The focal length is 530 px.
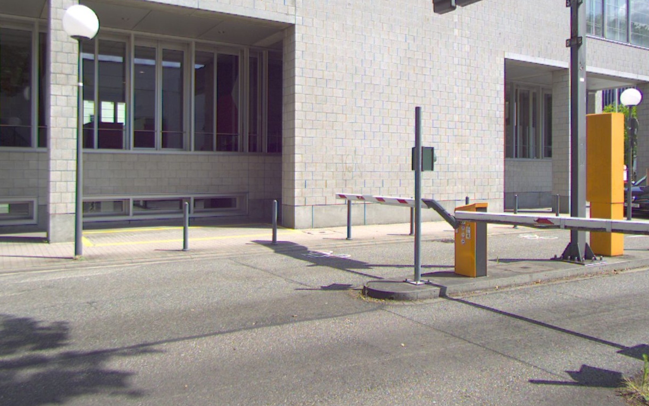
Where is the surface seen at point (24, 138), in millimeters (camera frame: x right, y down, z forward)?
(-7789, -1594, 13361)

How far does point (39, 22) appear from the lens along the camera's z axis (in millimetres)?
12202

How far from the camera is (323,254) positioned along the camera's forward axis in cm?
929

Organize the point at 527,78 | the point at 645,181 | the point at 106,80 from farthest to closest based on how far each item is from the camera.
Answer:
the point at 106,80
the point at 527,78
the point at 645,181

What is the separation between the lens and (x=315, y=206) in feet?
43.6

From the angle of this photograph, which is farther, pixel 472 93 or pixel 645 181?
pixel 472 93

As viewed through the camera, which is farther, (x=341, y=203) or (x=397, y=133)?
(x=397, y=133)

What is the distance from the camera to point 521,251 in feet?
32.4

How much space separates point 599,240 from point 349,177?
6.25m

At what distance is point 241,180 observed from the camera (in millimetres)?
14959

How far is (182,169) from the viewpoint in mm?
13984

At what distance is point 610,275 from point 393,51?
852 centimetres

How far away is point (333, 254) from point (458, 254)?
2.69 m

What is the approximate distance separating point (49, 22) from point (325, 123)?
649 centimetres

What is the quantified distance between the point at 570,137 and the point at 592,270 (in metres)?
1.94

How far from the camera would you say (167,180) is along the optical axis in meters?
13.8

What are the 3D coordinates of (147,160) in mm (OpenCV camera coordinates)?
(-4559, -1034, 13450)

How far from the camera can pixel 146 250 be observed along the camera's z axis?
30.2ft

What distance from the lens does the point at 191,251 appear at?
9.29m

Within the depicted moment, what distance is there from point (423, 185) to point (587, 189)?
20.7ft

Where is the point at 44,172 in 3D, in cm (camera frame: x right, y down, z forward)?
(-549, -57, 1017)

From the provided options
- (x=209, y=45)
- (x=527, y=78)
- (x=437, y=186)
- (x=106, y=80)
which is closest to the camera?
(x=209, y=45)
